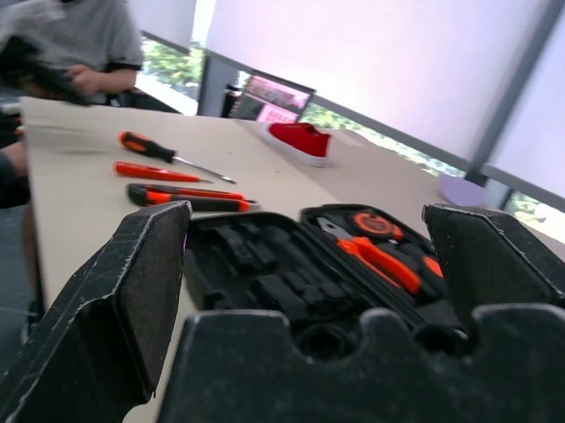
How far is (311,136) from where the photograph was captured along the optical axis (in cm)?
67.6

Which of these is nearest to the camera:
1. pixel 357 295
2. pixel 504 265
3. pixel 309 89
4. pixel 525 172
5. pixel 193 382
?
pixel 193 382

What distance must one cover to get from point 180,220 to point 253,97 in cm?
118.6

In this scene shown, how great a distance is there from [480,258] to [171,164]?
506 millimetres

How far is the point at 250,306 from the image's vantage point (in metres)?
0.31

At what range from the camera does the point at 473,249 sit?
7.9 cm

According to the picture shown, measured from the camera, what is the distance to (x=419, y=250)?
429 millimetres

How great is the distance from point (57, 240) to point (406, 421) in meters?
0.35

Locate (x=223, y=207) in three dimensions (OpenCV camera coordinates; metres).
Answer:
(-0.066, -0.005, 0.438)

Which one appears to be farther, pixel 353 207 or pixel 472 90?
pixel 472 90

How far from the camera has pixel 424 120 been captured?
0.92 meters

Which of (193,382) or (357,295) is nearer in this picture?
(193,382)

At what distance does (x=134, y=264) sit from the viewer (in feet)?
0.21

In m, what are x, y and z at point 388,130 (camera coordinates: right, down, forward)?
(0.277, -0.212, 0.991)

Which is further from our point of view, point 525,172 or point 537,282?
point 525,172

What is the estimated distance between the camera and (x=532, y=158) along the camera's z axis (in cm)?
77.7

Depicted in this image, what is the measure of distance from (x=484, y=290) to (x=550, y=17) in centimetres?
91.5

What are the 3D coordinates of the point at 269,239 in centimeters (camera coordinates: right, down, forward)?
(-1.3, 2.8, 38.8)

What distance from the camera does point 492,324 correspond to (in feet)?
0.16

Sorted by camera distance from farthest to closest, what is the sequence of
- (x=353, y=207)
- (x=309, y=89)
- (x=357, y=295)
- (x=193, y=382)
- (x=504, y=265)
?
(x=309, y=89) > (x=353, y=207) > (x=357, y=295) > (x=504, y=265) > (x=193, y=382)

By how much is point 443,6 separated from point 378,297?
32.72 inches

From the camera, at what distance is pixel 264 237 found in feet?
1.28

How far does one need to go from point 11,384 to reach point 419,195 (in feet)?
2.44
